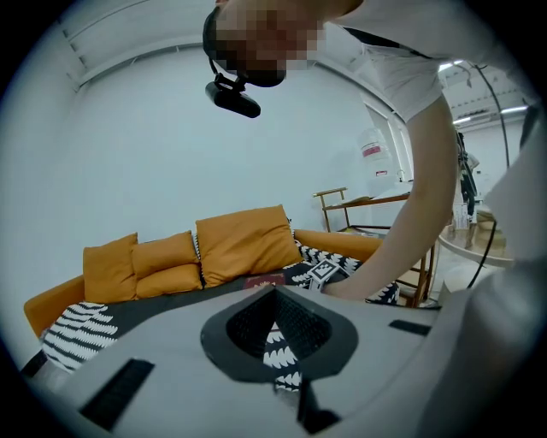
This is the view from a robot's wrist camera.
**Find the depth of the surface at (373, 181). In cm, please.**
101.9 centimeters.

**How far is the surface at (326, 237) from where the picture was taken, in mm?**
616 millimeters.

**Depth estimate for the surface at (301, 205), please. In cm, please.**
107.7 centimeters.

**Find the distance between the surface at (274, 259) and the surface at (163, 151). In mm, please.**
1103 millimeters.

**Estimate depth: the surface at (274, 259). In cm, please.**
66.2 centimeters.

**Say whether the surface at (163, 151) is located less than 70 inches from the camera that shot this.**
Yes.

